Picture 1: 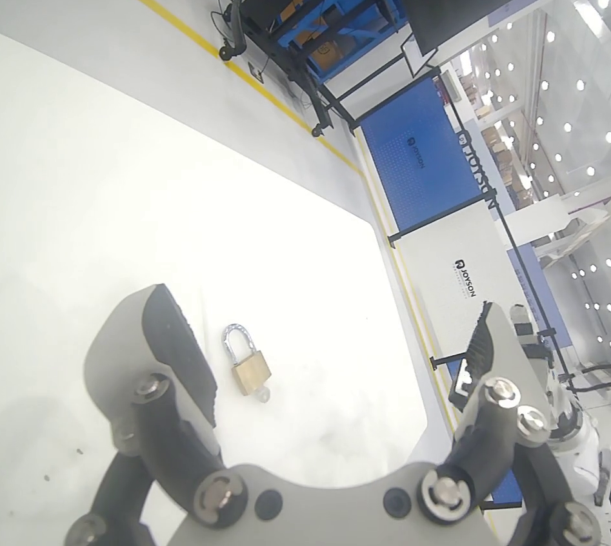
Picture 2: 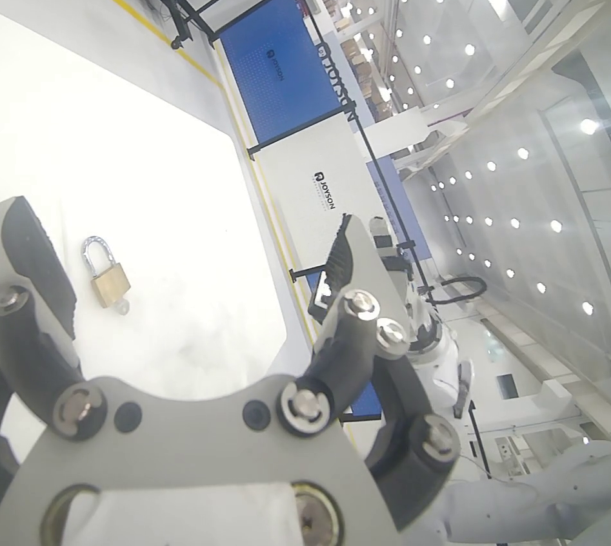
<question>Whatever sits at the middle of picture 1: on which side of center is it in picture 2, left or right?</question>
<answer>left</answer>
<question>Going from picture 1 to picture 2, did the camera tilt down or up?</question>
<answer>down</answer>
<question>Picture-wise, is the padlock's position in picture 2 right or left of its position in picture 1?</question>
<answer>left</answer>
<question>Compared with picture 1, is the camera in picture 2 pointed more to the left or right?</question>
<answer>right</answer>
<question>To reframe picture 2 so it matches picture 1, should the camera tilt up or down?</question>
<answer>up</answer>
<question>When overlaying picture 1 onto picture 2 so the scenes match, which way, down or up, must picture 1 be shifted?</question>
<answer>up</answer>
